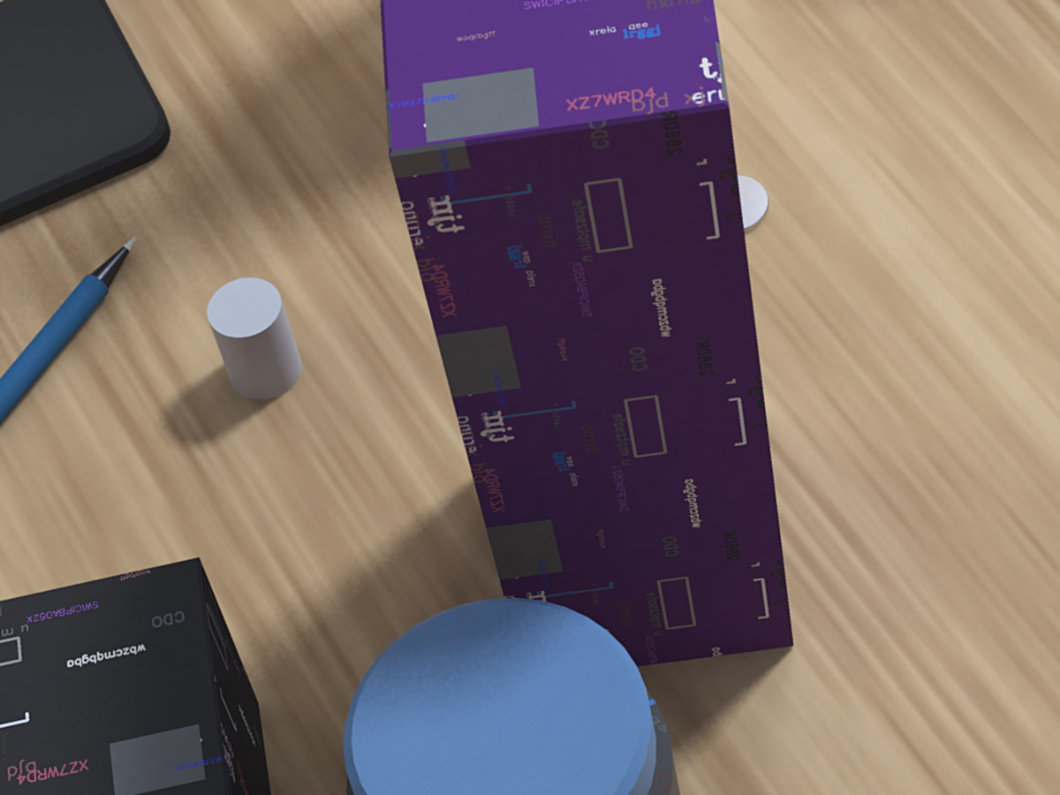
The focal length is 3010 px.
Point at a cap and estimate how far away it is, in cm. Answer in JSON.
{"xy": [254, 338], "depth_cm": 76.1}
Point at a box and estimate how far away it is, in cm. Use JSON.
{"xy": [594, 307], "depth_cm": 60.7}
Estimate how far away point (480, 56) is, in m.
0.58
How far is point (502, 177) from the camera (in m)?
0.57
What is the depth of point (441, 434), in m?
0.77
